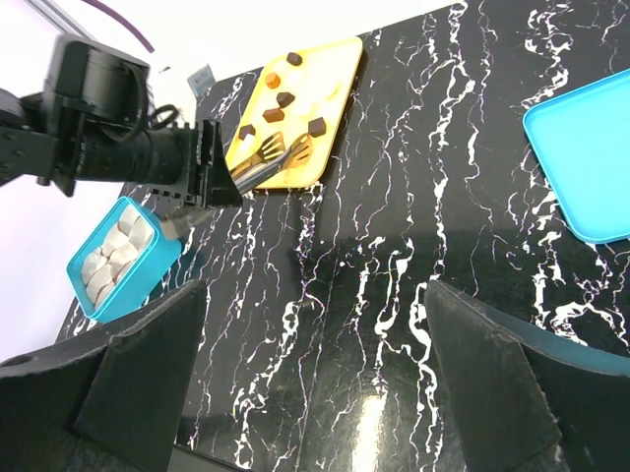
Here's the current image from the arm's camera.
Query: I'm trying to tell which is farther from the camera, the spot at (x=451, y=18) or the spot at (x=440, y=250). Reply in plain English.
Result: Depth comparison of the spot at (x=451, y=18) and the spot at (x=440, y=250): the farther is the spot at (x=451, y=18).
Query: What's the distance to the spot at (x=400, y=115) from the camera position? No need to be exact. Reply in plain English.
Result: The spot at (x=400, y=115) appears at a camera distance of 56 centimeters.
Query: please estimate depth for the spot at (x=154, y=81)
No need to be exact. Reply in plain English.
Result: From the viewpoint of this photo, the spot at (x=154, y=81) is 40 centimeters away.
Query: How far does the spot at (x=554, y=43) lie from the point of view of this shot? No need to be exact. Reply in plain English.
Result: The spot at (x=554, y=43) has a depth from the camera of 49 centimeters.
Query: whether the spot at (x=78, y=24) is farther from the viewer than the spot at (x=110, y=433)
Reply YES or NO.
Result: YES.
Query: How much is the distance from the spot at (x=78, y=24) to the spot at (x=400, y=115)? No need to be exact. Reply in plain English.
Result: The distance separating the spot at (x=78, y=24) and the spot at (x=400, y=115) is roughly 76 centimeters.
